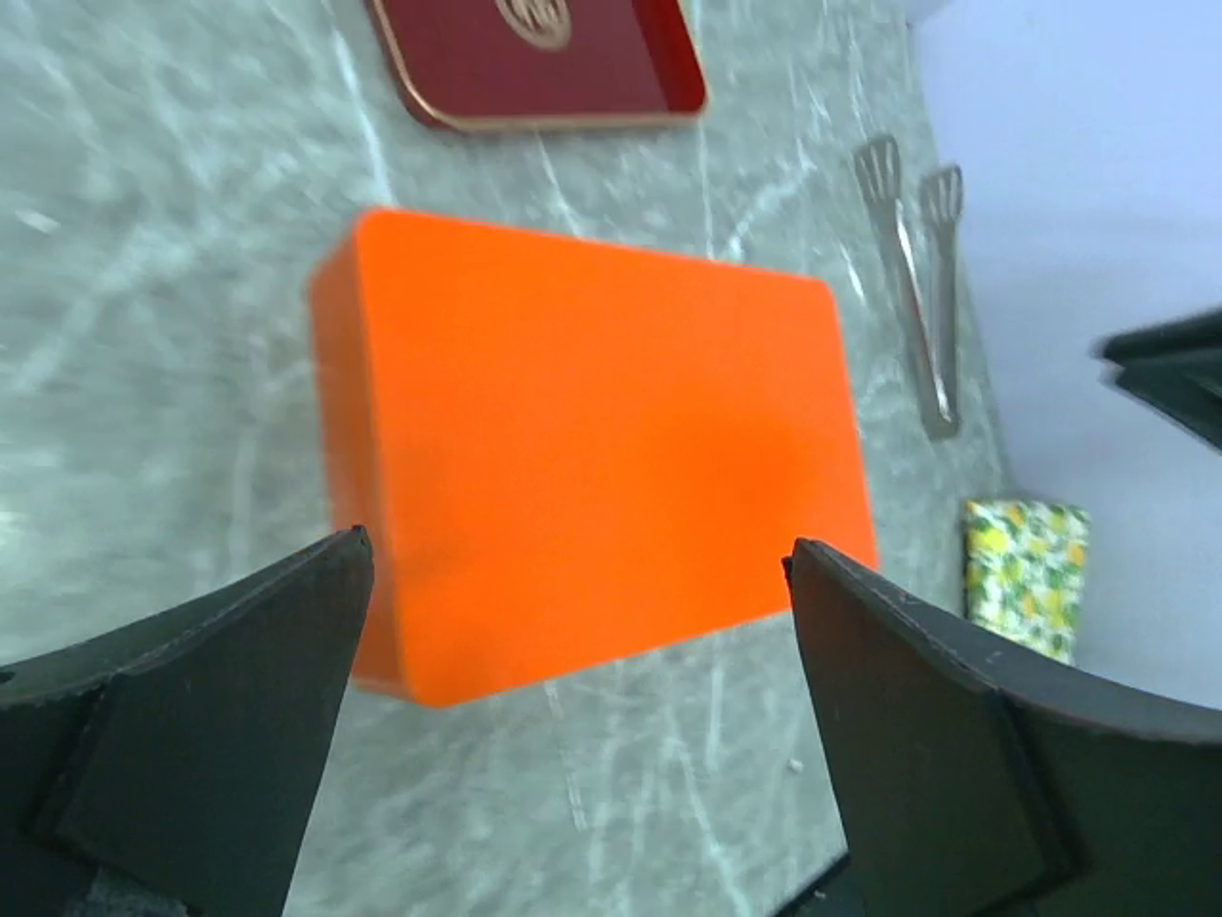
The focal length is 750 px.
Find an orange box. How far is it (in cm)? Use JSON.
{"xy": [587, 438], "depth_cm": 34.3}
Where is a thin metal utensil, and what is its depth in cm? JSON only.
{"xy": [875, 161], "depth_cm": 68.9}
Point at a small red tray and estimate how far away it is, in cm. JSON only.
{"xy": [478, 65], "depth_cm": 41.7}
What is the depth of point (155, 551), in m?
0.290
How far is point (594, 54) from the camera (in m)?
0.477
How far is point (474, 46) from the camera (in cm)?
41.9
